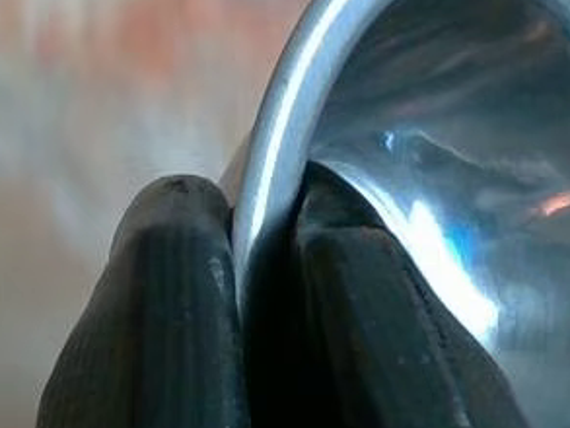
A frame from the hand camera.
As for pixel (240, 203) and the bowl near (522, 185), the farther away is the bowl near (522, 185).
From the lens, pixel (72, 51) is about 265 mm away.
The segment joining pixel (69, 166) and the bowl near (522, 185) has a length of 136 mm.
Checking pixel (69, 166) against pixel (234, 356), the one with less depth is pixel (234, 356).
